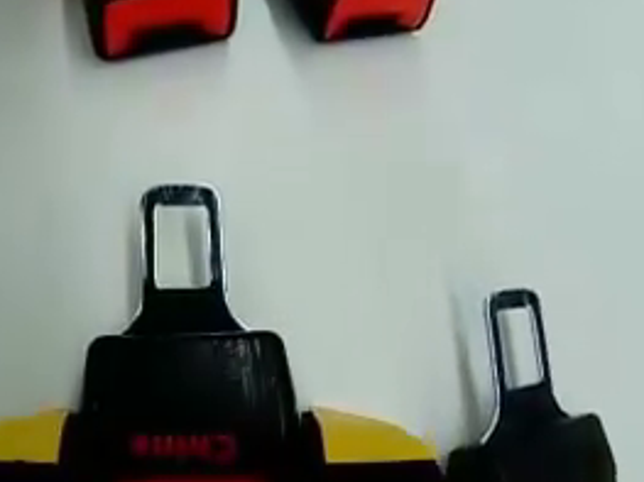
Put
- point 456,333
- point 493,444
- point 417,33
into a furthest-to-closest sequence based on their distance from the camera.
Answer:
point 417,33 > point 456,333 > point 493,444

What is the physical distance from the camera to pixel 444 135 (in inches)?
7.82

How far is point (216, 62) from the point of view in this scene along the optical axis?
18.2cm

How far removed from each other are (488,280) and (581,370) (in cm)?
5.5

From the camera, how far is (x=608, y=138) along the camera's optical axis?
0.769ft

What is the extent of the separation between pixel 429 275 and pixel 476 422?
5.1 cm

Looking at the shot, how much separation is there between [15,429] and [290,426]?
62 mm

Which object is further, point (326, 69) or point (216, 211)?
point (326, 69)

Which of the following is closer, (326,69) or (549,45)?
(326,69)

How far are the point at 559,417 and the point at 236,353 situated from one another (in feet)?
0.348

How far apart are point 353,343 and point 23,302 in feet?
0.324

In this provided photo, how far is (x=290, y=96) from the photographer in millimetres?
185

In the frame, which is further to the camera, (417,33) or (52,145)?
(417,33)

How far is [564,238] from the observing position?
7.80 inches

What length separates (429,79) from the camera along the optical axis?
8.24 inches

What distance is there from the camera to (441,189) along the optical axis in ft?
0.617

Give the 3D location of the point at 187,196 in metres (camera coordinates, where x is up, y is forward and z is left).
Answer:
(0.013, 0.154, 0.041)

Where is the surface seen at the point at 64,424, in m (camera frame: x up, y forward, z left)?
(-0.039, 0.091, 0.049)

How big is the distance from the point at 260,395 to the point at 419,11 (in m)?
0.159

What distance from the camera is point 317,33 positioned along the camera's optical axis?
190 millimetres

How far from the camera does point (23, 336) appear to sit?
12.7 centimetres

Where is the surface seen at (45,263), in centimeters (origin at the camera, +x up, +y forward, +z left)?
(-0.7, 13.6, 8.0)

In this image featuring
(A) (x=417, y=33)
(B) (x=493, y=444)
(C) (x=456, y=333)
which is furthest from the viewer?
(A) (x=417, y=33)
